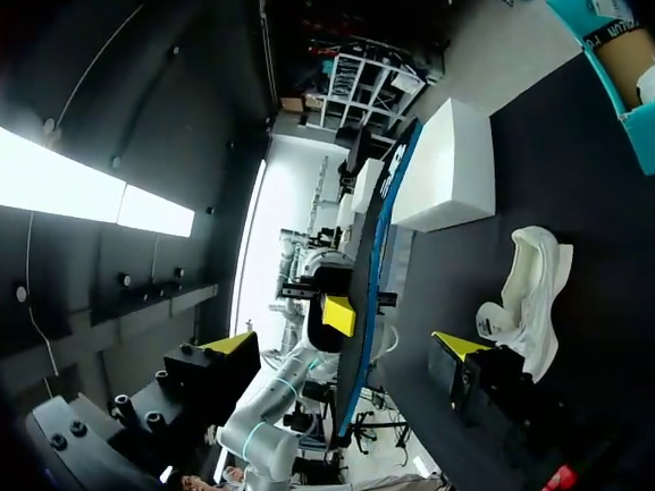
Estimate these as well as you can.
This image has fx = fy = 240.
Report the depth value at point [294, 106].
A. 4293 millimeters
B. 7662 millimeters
A
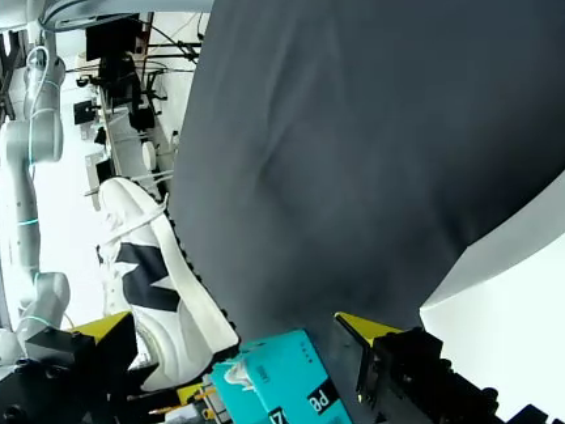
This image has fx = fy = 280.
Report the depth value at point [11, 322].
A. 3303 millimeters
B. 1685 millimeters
B
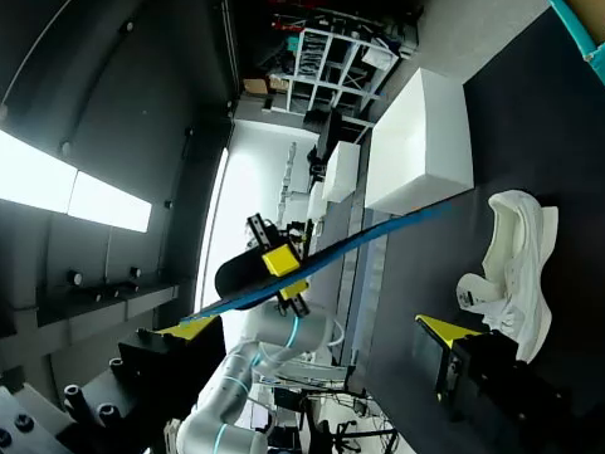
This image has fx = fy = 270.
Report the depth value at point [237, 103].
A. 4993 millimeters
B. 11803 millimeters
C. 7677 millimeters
A
